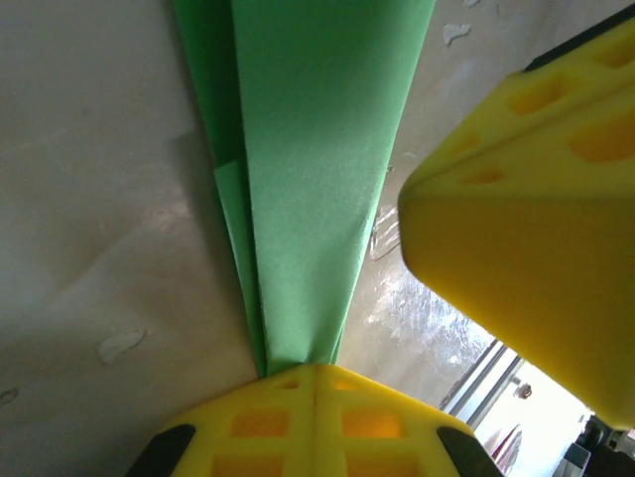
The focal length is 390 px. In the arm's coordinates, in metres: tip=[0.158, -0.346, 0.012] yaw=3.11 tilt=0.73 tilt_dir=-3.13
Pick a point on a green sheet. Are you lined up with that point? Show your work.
Green sheet: pixel (327, 65)
Spot straight below the gripper: (310, 381)
Offset right in the picture ≈ -0.004 m
Offset up in the picture ≈ 0.070 m
Picture right, in the arm's axes = (cos(yaw), sin(yaw)) = (cos(3.11), sin(3.11)) = (-1.000, 0.032)
Picture up, in the arm's axes = (-sin(yaw), cos(yaw)) = (-0.032, -1.000)
Move = offset right × picture right + offset up × picture up = -0.004 × (-1.000, 0.032) + 0.070 × (-0.032, -1.000) = (0.002, -0.070) m
New position = tip + move = (0.158, -0.346) + (0.002, -0.070) = (0.160, -0.416) m
Length of the move = √(0.002² + (-0.070)²) = 0.070 m
Lined up (within 0.02 m)? 0.070 ≥ 0.02, so no
